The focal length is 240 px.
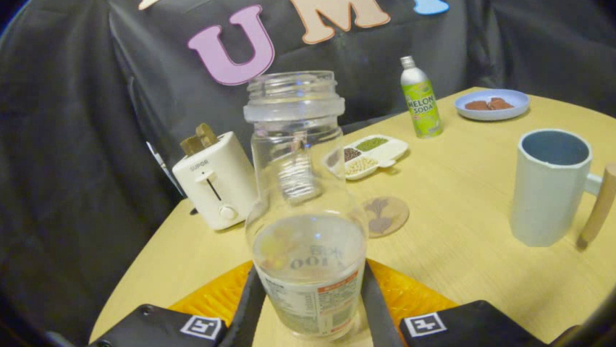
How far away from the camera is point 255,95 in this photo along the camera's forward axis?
8.7cm

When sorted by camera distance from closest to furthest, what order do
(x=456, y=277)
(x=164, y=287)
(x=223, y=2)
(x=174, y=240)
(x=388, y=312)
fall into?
(x=388, y=312) → (x=456, y=277) → (x=164, y=287) → (x=174, y=240) → (x=223, y=2)

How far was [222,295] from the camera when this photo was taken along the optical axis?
0.096m

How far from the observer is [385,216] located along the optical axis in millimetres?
281

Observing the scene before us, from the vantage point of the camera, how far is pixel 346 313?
11.5 cm

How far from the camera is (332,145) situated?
0.304 feet

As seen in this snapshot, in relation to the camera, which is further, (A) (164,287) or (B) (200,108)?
(B) (200,108)

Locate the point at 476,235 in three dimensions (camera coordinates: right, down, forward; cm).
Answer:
(17.9, 7.8, 19.9)

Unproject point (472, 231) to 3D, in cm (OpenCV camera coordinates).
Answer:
(17.8, 7.4, 20.7)

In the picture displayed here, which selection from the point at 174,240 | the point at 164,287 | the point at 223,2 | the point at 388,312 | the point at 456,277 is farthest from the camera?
the point at 223,2

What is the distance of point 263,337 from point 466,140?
0.477 metres

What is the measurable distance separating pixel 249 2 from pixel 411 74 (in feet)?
2.021

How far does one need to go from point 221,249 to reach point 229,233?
1.70 inches

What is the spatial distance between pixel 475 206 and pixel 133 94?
38.80 inches

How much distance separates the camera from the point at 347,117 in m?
0.768

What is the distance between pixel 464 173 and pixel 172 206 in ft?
2.617

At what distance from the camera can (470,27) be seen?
0.600m

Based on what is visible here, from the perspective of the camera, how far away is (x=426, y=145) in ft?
1.368

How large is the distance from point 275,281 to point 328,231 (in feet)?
0.128

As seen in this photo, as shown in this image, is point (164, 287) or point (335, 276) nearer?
point (335, 276)

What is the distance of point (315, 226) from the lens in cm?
9.5

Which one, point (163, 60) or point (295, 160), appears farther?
point (163, 60)

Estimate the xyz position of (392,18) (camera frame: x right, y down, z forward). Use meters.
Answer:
(0.289, -0.621, 0.619)
